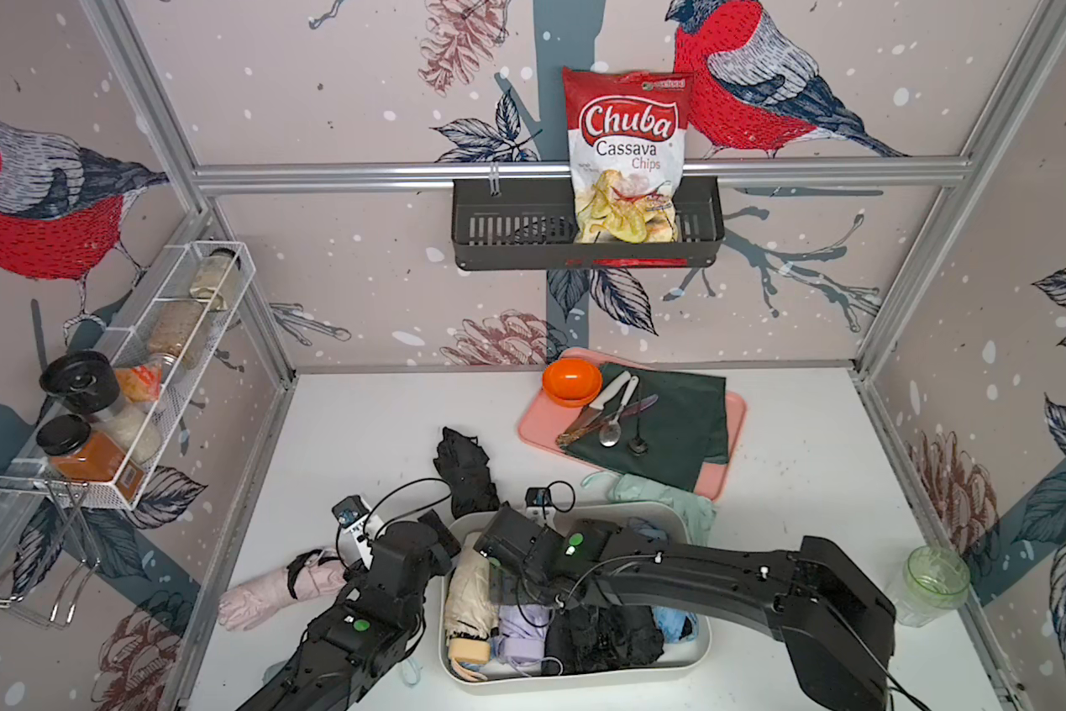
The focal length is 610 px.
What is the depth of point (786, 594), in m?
0.488
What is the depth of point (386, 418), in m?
1.154
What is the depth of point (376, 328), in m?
1.214
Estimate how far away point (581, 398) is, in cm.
112.4
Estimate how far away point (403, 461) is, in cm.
108.8
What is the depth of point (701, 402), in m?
1.158
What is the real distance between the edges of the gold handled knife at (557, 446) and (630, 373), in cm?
21.3
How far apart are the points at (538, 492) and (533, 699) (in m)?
0.295
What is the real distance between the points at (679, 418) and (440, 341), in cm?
50.0
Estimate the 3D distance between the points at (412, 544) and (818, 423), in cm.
83.1
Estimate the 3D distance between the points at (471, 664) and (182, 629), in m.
0.478
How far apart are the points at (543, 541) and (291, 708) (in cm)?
28.4
